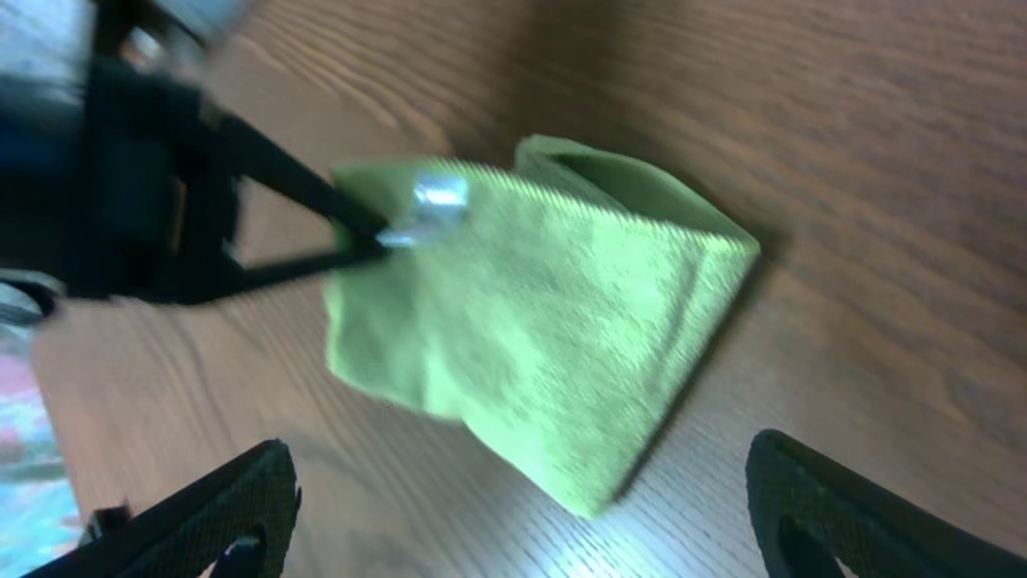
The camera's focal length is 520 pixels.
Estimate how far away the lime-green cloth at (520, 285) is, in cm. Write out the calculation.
Actual size: about 16.6 cm
Opposite edges: (336, 180), (684, 379)
Apparent size = sqrt((684 - 336)^2 + (379 - 180)^2) = 401 px
Distance from the camera = focal length * actual size / apparent size = 520 * 16.6 / 401 = 21.5 cm
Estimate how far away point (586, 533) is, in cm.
22.1
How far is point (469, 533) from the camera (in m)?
0.252
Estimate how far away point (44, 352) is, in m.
0.601
